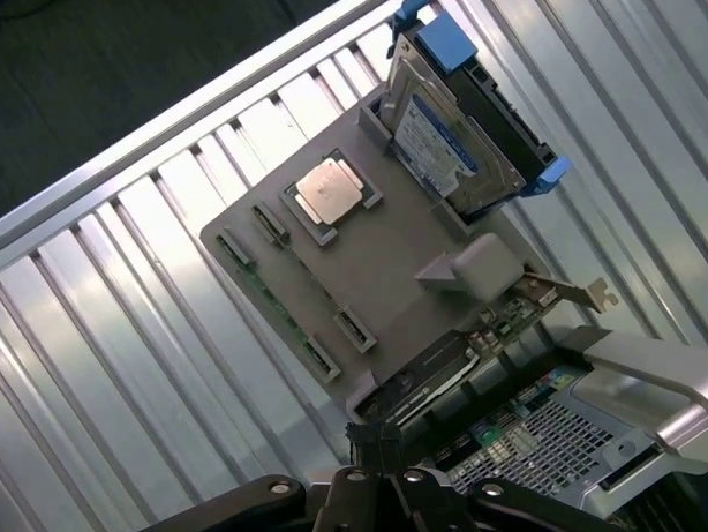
Prompt: I'd like the distance from the camera to the spot at pixel (303,402).
[a] 0.373m
[b] 0.201m
Response: [a]

Prompt: How far into the scene is the spot at pixel (92,175), counting from the camera?
[a] 0.086m
[b] 0.229m
[c] 0.140m
[d] 0.374m
Response: [d]

Prompt: what depth is the spot at pixel (325,42) at
[a] 0.081m
[b] 0.387m
[c] 0.177m
Response: [b]

Prompt: How much is the distance from the spot at pixel (119,271) to the spot at pixel (338,449)?
[a] 0.233m
[b] 2.132m
[c] 0.488m
[d] 1.020m
Response: [a]

Prompt: Compute the depth of the spot at pixel (119,271) in camera coordinates.
[a] 0.373m
[b] 1.276m
[c] 0.690m
Response: [a]

